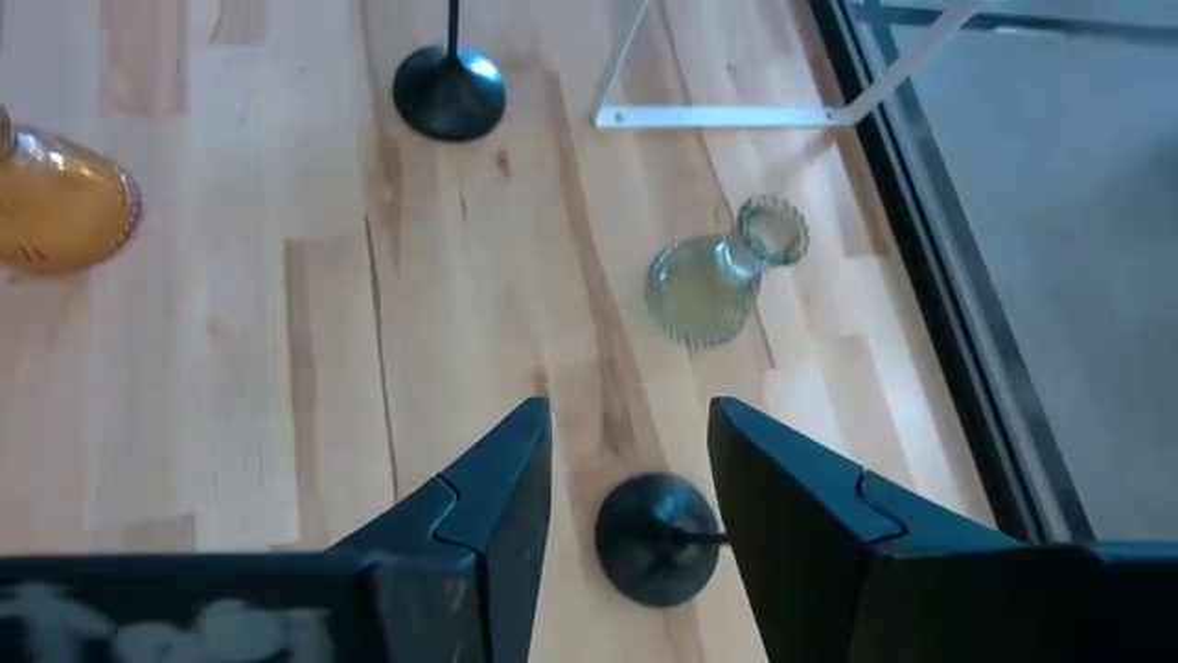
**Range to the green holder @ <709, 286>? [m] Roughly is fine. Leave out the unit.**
0.33

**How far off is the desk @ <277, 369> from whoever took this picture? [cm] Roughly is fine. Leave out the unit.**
30

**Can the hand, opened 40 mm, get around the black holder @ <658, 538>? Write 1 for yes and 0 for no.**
0

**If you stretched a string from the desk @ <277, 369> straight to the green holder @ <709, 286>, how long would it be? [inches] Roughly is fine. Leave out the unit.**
9

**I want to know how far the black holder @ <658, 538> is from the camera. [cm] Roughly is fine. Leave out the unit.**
31

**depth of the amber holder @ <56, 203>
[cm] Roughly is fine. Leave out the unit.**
27

